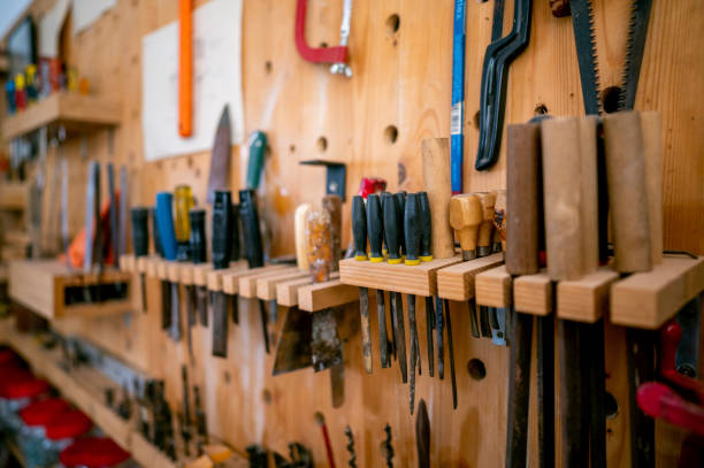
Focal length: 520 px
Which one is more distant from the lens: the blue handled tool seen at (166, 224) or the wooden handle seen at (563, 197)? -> the blue handled tool
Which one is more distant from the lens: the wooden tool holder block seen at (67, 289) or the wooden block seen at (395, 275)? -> the wooden tool holder block
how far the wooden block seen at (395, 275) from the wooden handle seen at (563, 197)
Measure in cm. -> about 16.2 centimetres
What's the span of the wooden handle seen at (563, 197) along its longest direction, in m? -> about 0.121 metres
